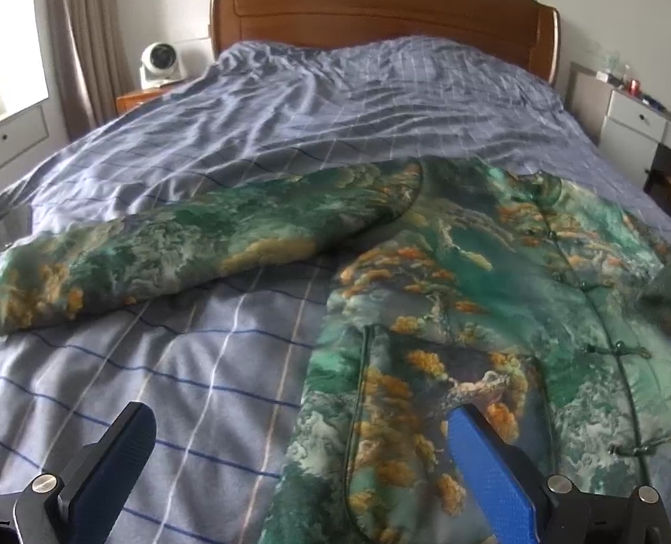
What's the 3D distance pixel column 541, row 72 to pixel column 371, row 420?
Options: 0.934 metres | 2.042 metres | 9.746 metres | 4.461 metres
2.042 metres
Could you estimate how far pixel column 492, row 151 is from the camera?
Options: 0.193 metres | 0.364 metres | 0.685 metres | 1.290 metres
0.685 metres
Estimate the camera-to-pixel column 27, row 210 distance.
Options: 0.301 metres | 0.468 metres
0.468 metres
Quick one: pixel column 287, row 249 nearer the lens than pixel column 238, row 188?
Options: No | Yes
Yes
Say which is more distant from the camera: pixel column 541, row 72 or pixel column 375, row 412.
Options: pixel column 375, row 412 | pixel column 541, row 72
pixel column 541, row 72
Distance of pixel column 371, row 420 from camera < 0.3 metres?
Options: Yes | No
Yes
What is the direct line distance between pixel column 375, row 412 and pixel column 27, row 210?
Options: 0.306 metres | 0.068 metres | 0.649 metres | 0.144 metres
0.649 metres
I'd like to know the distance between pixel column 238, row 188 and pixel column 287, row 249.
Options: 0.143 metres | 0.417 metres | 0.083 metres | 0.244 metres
0.143 metres
